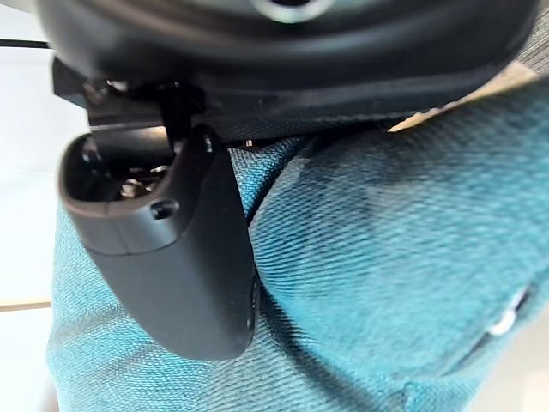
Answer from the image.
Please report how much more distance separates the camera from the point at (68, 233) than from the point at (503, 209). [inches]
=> 3.5 inches
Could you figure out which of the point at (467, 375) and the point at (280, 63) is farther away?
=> the point at (467, 375)
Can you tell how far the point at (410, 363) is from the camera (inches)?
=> 2.5 inches
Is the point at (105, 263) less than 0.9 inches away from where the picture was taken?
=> nope
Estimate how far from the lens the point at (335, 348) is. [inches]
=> 2.8 inches
